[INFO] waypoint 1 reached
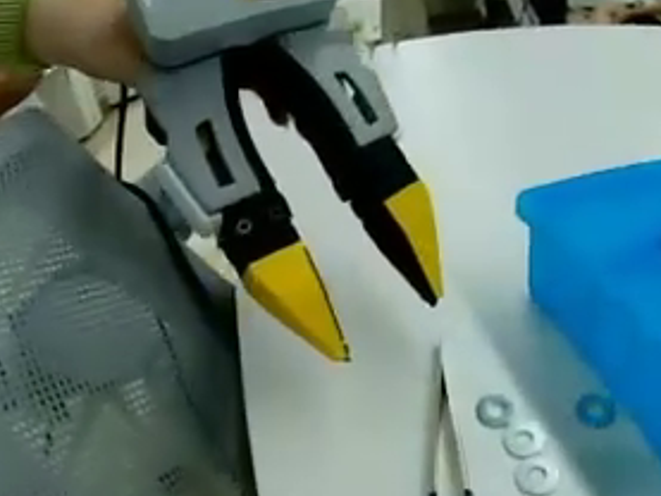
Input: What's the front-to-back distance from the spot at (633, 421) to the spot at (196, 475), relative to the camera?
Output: 3.4 centimeters
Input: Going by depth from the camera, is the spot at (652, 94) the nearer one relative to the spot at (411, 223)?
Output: No
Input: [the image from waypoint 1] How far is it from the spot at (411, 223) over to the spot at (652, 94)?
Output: 39.9 centimeters
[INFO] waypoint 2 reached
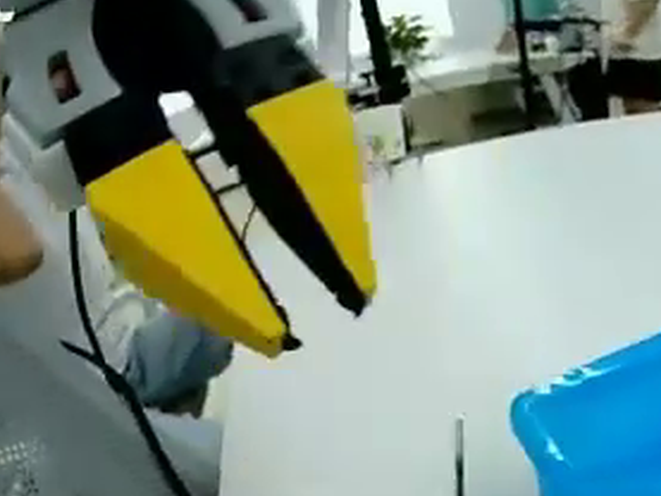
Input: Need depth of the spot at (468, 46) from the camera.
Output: 385.0 centimeters
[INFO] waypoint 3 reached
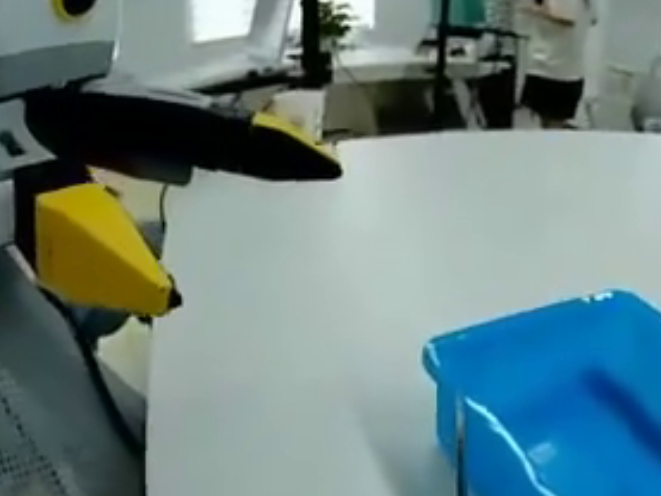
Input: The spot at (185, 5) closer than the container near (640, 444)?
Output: No
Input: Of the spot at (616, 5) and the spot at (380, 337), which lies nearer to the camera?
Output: The spot at (380, 337)
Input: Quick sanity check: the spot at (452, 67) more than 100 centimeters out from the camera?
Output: Yes
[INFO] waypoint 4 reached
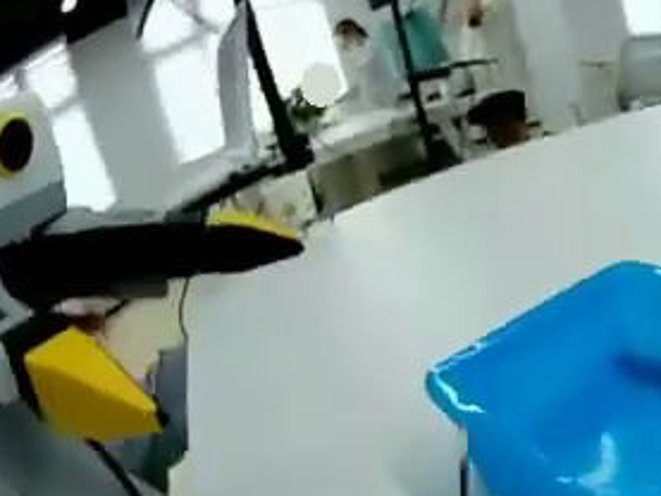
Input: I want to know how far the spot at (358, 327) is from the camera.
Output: 37.4 centimeters
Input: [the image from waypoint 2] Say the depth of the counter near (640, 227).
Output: 33.5 centimeters
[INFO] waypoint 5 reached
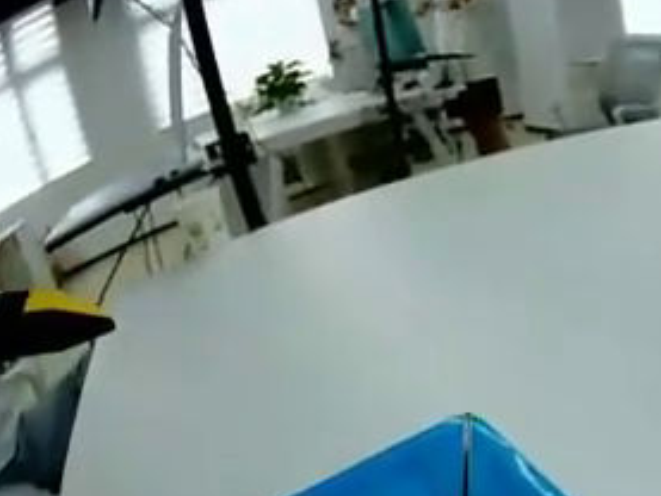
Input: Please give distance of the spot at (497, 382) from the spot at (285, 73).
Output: 300.4 centimeters
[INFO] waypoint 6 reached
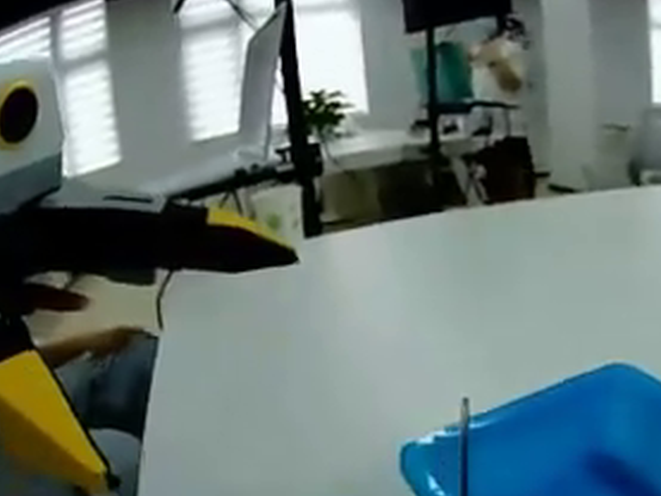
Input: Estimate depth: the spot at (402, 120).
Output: 424.5 centimeters
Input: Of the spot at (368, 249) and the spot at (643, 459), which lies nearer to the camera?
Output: The spot at (643, 459)
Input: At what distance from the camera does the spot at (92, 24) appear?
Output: 361.8 centimeters
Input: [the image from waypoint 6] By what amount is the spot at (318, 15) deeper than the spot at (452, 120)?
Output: 165.0 centimeters
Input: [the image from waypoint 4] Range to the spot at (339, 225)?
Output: 68.7 centimeters
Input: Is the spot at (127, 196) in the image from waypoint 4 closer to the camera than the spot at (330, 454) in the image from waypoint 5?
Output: No
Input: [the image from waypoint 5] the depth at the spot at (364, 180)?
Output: 276.1 centimeters
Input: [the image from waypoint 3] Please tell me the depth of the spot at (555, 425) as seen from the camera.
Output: 21.0 centimeters
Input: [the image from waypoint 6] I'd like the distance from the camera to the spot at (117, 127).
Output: 385.0 centimeters
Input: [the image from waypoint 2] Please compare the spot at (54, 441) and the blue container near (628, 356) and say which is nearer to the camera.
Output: The blue container near (628, 356)
